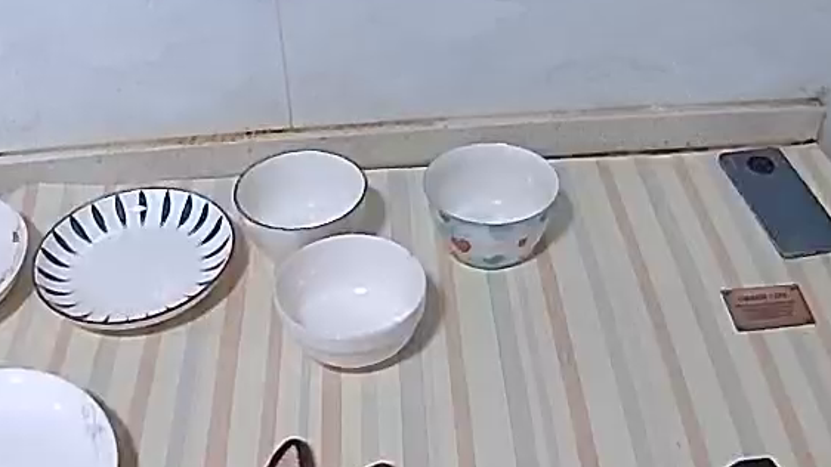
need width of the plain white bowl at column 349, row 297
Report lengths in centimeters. 11.9 centimeters
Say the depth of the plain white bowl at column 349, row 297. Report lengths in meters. 0.730 meters
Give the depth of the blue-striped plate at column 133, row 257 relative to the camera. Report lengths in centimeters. 82.3 centimeters
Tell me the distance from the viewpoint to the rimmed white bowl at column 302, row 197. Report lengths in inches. 31.7 inches
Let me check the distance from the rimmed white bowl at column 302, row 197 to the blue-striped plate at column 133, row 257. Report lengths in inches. 6.6 inches
